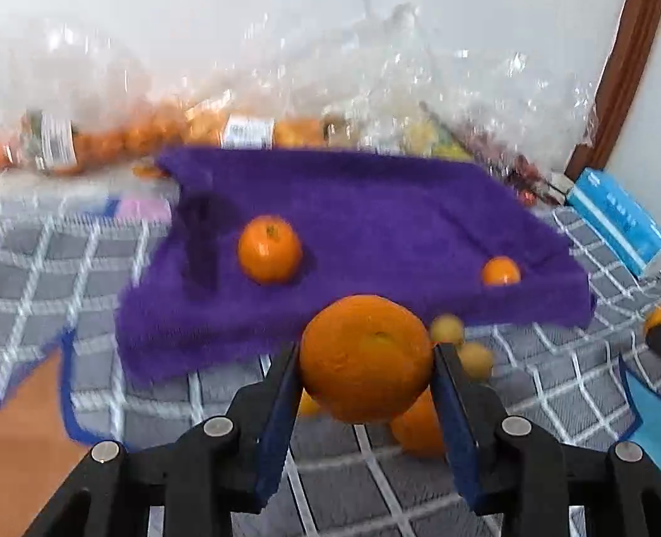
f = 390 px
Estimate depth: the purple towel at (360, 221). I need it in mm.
345 mm.

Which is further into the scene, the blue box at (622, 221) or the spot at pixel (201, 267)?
The blue box at (622, 221).

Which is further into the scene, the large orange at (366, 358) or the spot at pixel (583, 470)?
The large orange at (366, 358).

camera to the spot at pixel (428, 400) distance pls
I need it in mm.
181 mm.

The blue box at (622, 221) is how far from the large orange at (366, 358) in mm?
457 mm.

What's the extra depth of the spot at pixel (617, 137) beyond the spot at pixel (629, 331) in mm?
314 mm.

